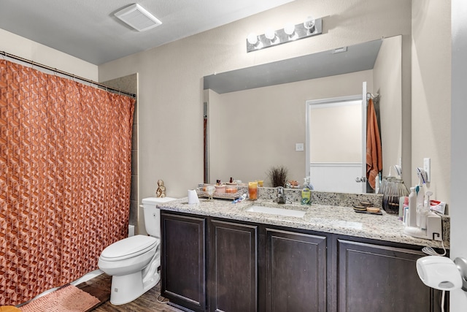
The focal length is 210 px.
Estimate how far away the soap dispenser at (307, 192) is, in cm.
172.7
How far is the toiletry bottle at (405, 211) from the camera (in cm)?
120.7
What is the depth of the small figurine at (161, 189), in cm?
245.5
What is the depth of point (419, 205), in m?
1.084
